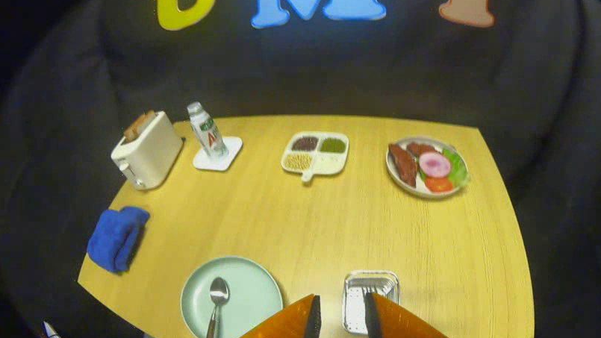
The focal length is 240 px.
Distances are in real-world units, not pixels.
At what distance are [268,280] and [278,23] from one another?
2.221 feet

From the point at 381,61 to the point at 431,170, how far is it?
340mm

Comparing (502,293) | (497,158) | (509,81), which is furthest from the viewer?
(497,158)

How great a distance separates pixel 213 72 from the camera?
27.68 inches

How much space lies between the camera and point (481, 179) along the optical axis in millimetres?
477

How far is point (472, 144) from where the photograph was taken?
571mm

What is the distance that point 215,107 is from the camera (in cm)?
82.4

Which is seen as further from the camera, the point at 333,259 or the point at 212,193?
the point at 212,193

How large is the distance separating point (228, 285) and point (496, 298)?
1.668 feet

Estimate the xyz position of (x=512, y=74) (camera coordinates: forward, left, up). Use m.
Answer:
(0.411, -0.523, 0.318)

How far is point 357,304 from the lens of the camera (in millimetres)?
326

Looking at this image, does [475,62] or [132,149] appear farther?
[132,149]

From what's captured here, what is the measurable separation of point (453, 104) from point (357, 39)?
1.087 feet

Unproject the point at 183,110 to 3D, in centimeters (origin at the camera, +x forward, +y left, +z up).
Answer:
(87.0, 46.7, 27.5)

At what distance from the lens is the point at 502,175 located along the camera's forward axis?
2.188 ft

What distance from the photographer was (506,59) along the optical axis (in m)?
0.389

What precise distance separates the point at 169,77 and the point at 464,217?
1021mm

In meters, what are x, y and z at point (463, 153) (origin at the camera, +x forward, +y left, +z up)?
(0.551, -0.428, 0.063)

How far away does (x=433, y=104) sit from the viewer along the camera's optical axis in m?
0.597

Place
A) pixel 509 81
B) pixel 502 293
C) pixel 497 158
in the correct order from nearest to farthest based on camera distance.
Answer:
1. pixel 502 293
2. pixel 509 81
3. pixel 497 158

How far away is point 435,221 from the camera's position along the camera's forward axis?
0.423 metres

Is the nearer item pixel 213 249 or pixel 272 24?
pixel 213 249

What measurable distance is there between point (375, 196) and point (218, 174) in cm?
41.6
